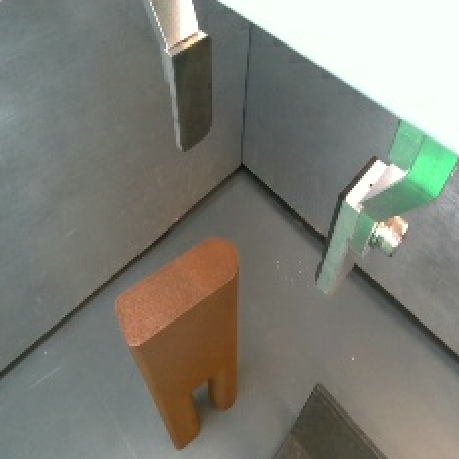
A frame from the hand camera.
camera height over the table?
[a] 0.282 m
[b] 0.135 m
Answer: [a]
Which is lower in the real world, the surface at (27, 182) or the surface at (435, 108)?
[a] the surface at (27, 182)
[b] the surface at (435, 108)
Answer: [a]
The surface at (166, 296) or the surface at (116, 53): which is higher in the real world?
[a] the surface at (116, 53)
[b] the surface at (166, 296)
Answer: [b]
